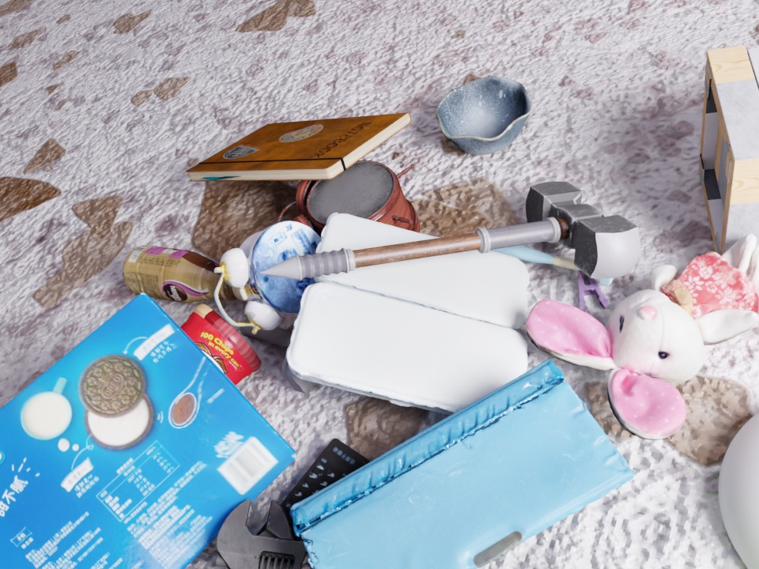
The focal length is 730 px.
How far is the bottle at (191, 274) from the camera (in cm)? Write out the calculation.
Edge pixels: (124, 281), (244, 298)
True size ≈ 13.5 cm
Size in the image = √((244 - 124)² + (298 - 281)²) = 121 px
Depth = focal length × true size / size in the image = 730 × 13.5 / 121 = 81.4 cm
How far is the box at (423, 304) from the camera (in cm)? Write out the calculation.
Edge pixels: (301, 296), (527, 355)
True size ≈ 21.0 cm
Size in the image = √((527 - 301)² + (355 - 296)²) = 234 px
Depth = focal length × true size / size in the image = 730 × 21.0 / 234 = 65.5 cm
